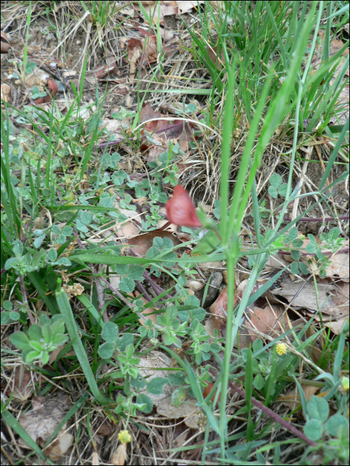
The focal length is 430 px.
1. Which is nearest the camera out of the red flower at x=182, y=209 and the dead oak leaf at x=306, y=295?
The red flower
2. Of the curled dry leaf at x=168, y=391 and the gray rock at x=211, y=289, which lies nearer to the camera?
The curled dry leaf
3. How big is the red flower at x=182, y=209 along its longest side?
0.5 in
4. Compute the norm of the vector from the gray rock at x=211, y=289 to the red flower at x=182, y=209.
3.8 in
